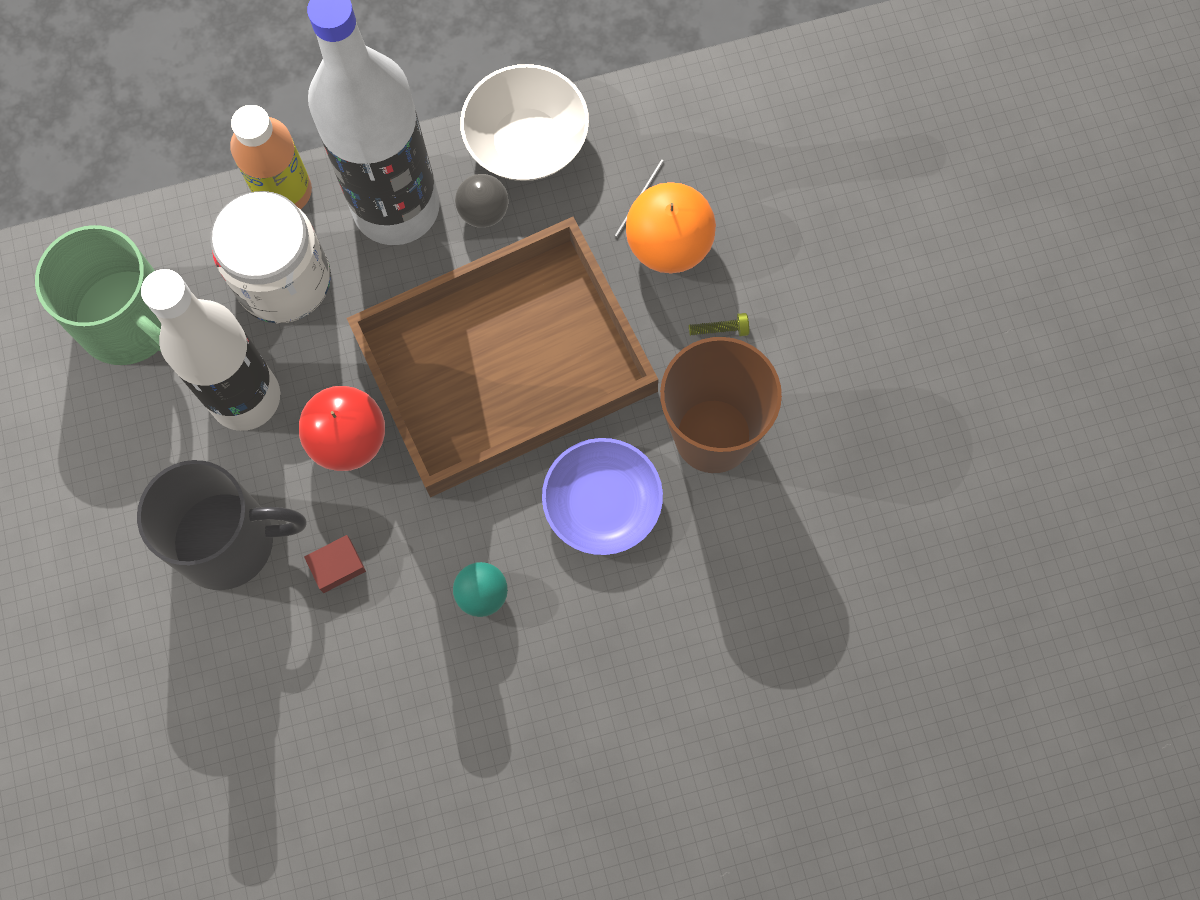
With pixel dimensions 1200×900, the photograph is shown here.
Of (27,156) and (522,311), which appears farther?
(27,156)

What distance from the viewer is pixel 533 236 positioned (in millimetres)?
1272

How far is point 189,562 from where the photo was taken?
1.134m

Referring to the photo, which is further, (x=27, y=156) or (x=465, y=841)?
(x=27, y=156)

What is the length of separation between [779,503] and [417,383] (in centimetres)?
31.4

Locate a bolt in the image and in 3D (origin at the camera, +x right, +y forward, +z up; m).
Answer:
(723, 326), at (0.102, 1.266, 0.102)

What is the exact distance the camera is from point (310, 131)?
234.2 cm

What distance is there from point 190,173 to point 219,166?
4.5cm

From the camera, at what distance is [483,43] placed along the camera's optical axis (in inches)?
93.67

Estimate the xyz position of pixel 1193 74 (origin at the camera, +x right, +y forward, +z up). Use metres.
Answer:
(0.520, 1.338, 0.329)

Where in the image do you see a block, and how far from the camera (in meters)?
[335, 564], 1.211 meters

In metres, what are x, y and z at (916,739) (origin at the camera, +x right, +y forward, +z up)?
(0.244, 1.180, -0.223)

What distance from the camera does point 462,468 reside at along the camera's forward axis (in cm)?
121.6

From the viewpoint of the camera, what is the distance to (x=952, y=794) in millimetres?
1167

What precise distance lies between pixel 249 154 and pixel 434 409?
252 mm

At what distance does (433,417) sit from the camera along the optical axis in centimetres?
125.9

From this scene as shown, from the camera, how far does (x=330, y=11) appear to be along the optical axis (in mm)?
1028

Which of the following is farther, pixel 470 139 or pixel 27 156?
pixel 27 156

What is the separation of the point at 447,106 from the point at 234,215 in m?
1.188
